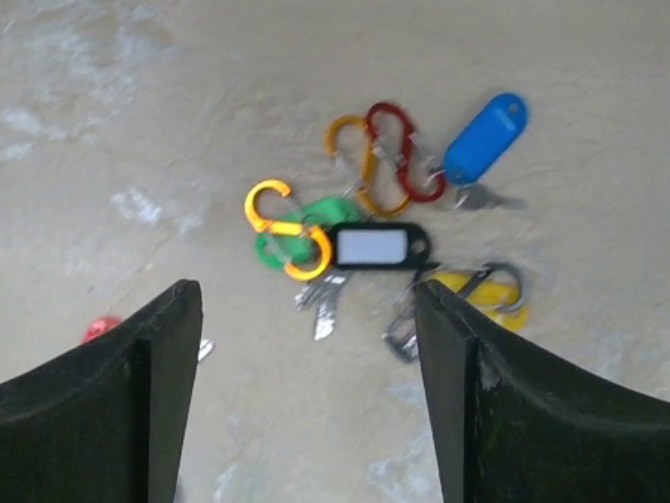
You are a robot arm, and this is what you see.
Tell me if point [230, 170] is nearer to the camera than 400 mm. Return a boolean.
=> True
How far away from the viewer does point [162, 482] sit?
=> About 111 mm
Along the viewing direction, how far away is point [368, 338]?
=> About 272 mm
